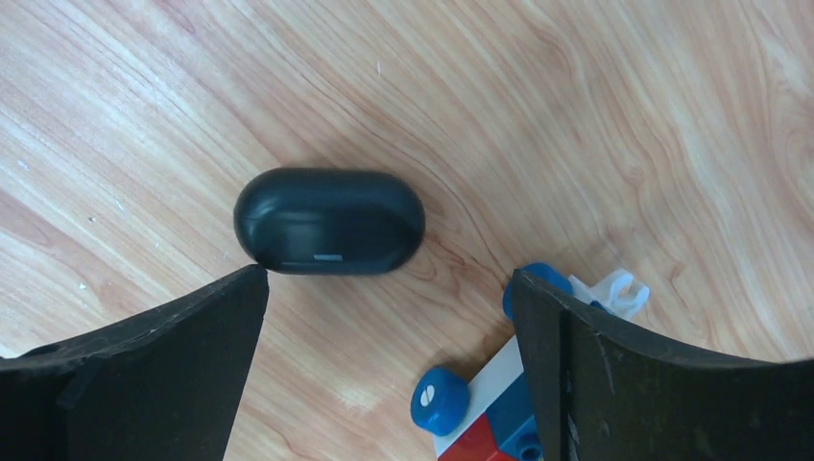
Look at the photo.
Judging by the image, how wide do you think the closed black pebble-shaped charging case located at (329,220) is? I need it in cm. 3.7 cm
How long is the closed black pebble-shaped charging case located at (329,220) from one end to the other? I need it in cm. 6.7 cm
